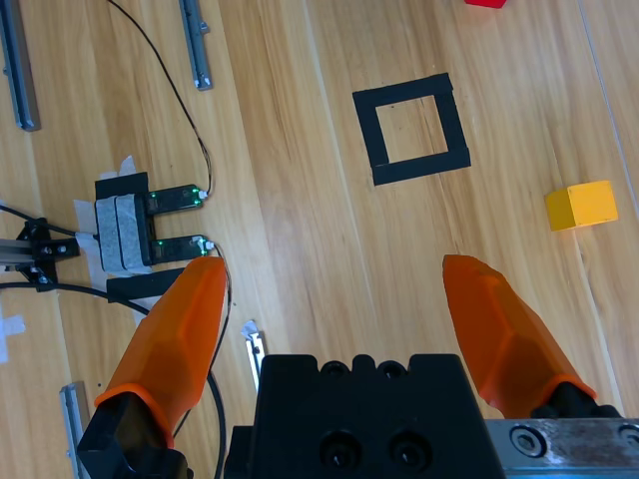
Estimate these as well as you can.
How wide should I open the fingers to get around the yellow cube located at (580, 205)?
I'd say 0.038 m.
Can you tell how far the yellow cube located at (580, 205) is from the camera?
Looks like 0.356 m.
